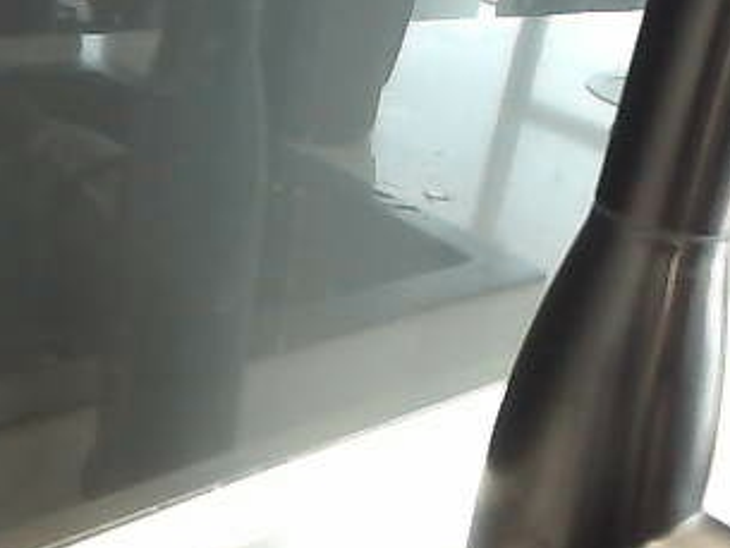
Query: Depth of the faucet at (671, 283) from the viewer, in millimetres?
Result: 184mm.
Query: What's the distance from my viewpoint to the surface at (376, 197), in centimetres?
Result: 25.2cm.
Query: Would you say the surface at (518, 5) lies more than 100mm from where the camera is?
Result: Yes.
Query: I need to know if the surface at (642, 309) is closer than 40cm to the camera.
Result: Yes.
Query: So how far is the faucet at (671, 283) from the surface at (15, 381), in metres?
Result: 0.119m.
